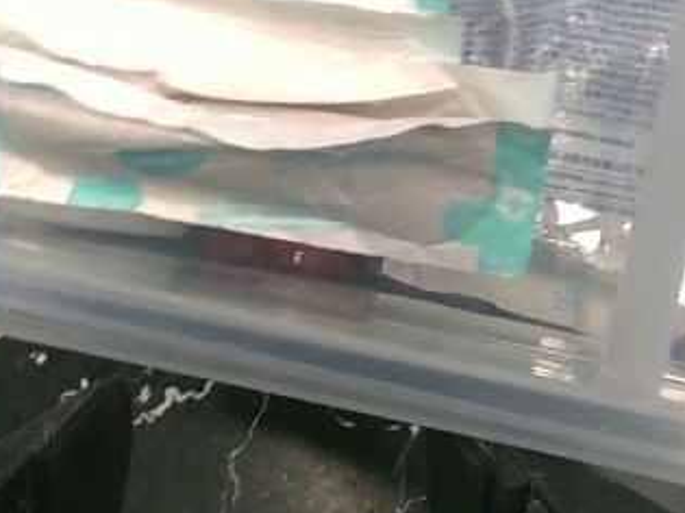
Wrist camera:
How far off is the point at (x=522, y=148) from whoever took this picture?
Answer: 168 millimetres from the camera.
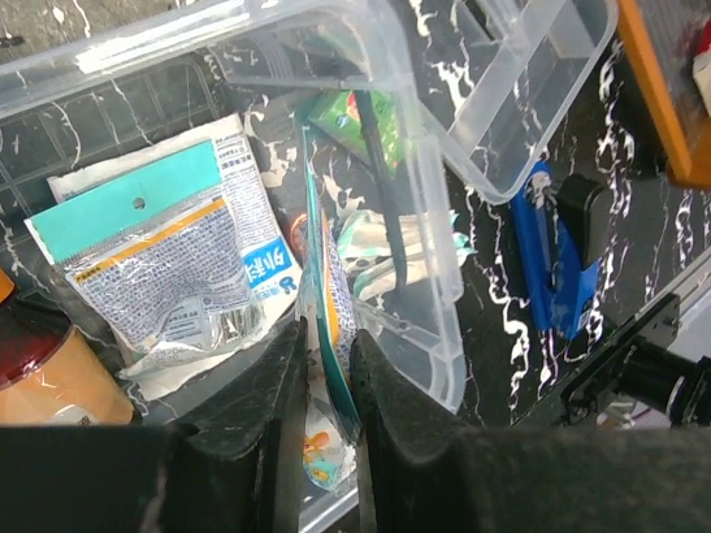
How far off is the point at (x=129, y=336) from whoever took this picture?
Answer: 205 millimetres from the camera.
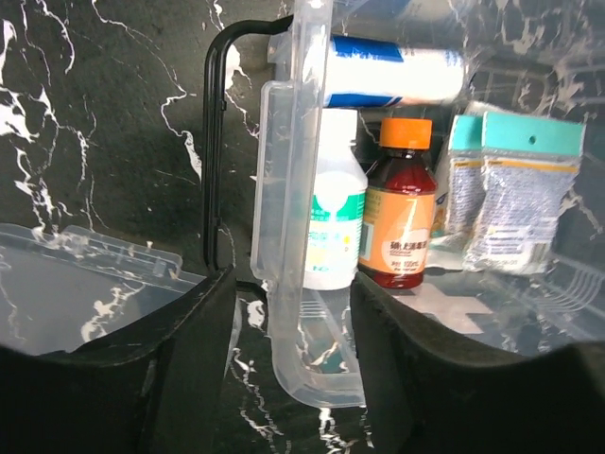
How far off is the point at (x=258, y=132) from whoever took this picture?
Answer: 224 millimetres from the camera.
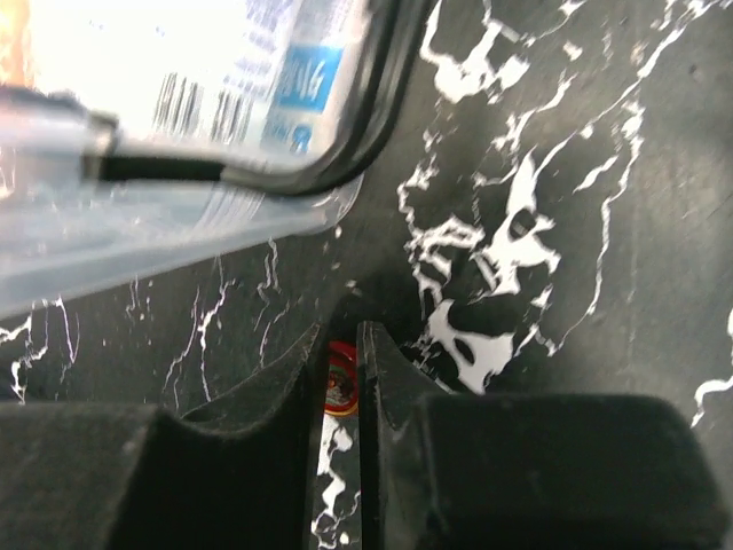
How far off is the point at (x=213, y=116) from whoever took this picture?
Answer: 109 millimetres from the camera.
